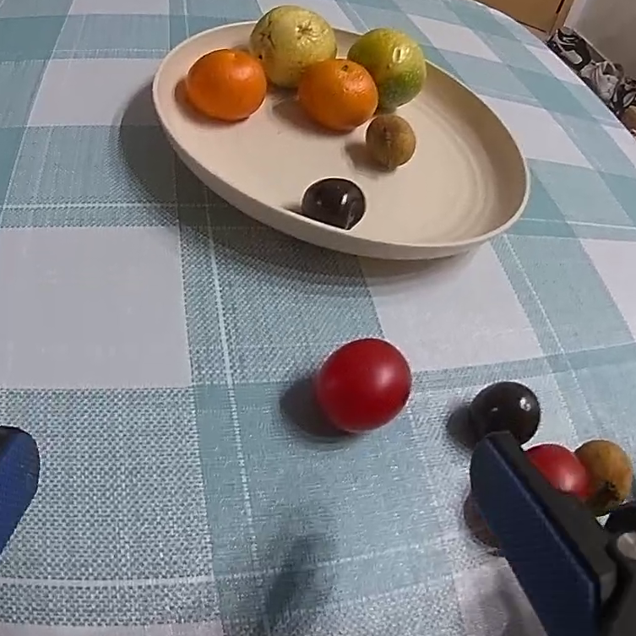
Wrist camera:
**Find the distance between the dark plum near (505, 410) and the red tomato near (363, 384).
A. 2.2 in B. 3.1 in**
A

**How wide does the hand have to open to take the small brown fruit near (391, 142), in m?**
0.027 m

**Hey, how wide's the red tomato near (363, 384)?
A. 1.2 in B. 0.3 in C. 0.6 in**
A

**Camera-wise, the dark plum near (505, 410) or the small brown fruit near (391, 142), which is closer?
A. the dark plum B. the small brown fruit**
A

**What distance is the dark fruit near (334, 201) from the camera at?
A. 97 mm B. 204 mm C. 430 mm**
B

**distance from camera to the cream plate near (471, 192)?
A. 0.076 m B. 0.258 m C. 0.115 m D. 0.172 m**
B

